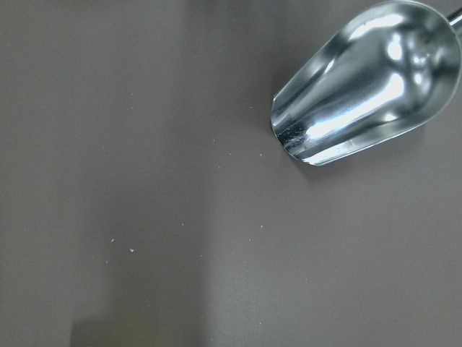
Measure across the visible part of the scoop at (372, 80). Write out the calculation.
Actual size ≈ 10.0 cm
Edge pixels: (345, 26), (399, 134)
Size in pixels = √((399 − 345)² + (134 − 26)²) = 121 px
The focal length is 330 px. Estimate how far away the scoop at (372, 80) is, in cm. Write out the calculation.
Depth = focal length × actual size / size in pixels = 330 × 10.0 / 121 = 27.3 cm
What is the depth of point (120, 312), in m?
0.301
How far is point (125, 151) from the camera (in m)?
0.297
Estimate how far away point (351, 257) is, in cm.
30.0
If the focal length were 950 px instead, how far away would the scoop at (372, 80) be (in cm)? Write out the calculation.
Depth = focal length × actual size / size in pixels = 950 × 10.0 / 121 = 78.5 cm
